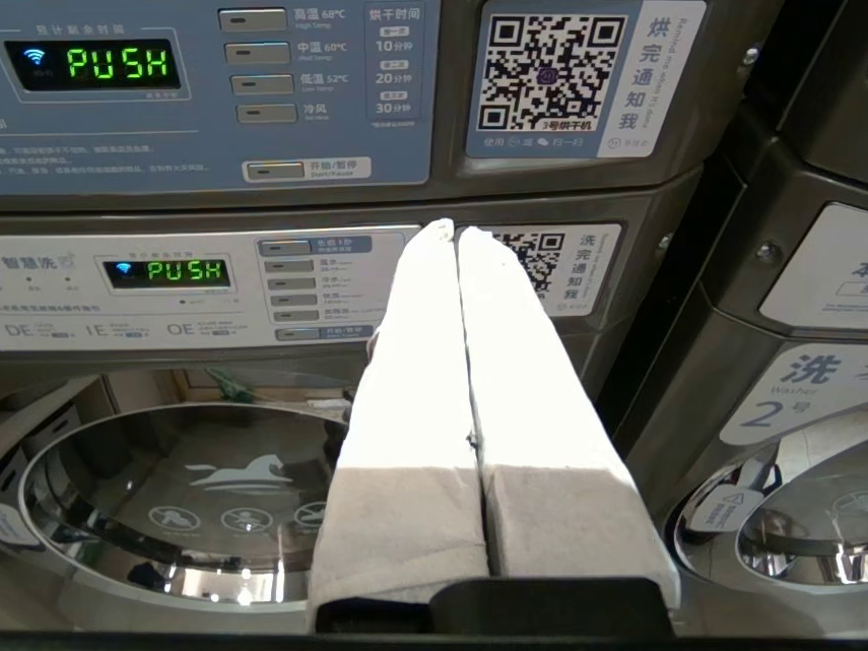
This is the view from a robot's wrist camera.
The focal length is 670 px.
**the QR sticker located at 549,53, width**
I'd put it at 6.1 cm.

